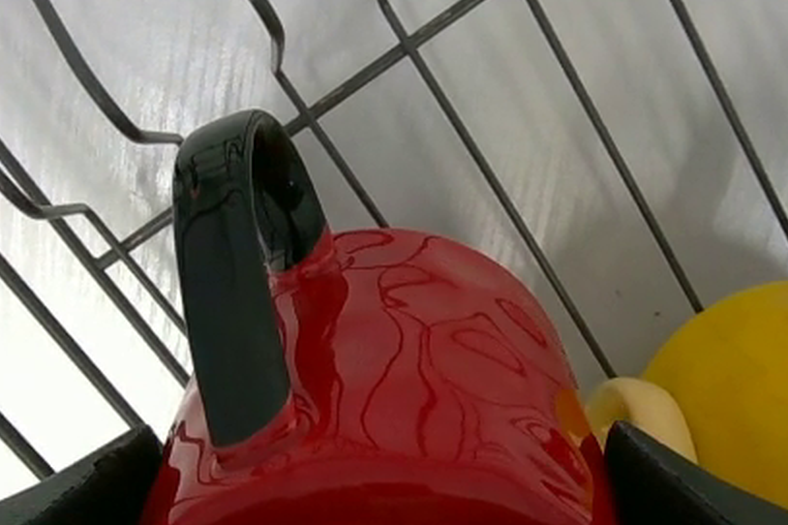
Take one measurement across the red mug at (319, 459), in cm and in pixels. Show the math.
Physical span ≈ 6.8 cm
Edges: (163, 459), (603, 459)
Span in pixels = 603 − 163 = 440 px
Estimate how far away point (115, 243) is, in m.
0.216
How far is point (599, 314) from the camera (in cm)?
23.3
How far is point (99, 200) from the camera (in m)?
0.216
